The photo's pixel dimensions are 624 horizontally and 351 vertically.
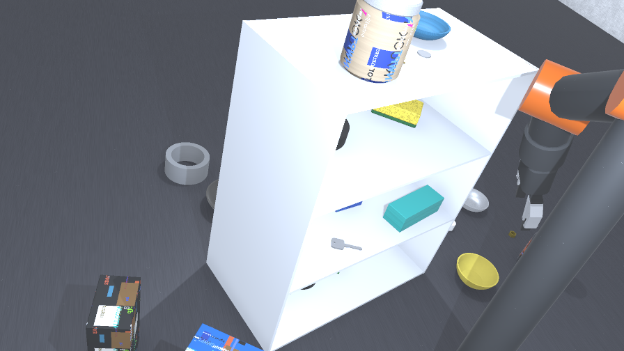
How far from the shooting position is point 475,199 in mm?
1384

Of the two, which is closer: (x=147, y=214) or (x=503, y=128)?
(x=503, y=128)

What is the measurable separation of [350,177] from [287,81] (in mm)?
193

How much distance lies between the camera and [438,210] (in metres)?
1.032

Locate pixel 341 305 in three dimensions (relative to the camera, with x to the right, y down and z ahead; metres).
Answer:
(0.059, 0.259, 1.007)

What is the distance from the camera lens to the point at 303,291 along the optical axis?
101.1cm

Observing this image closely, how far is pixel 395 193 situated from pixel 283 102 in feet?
1.481

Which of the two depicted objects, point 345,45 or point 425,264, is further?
point 425,264

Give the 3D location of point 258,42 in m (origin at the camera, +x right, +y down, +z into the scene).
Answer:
(-0.072, -0.180, 0.680)

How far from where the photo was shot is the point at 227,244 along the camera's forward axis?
0.916 metres

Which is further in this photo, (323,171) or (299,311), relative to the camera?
(299,311)

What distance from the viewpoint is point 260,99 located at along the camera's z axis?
71.1 cm

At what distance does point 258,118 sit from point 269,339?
0.391m

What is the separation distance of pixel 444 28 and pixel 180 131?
76.7 centimetres

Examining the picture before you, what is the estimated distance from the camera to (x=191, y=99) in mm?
1449

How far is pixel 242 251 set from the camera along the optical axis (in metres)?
0.873

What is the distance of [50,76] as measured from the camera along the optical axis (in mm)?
1381
